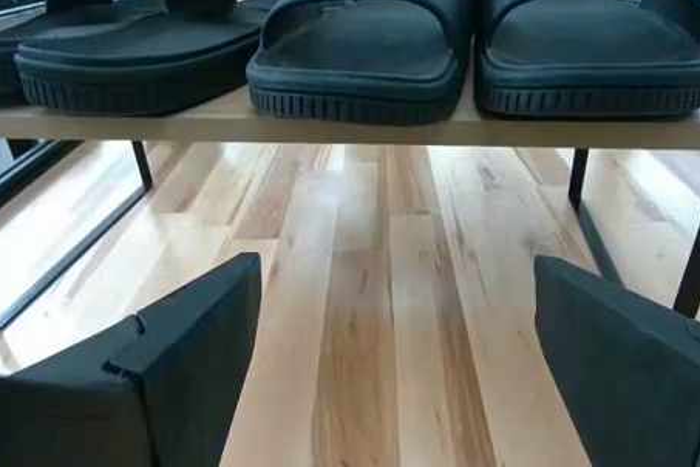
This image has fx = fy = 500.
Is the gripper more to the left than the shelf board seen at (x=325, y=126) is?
No
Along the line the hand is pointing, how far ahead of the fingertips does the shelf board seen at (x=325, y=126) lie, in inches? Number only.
4.5
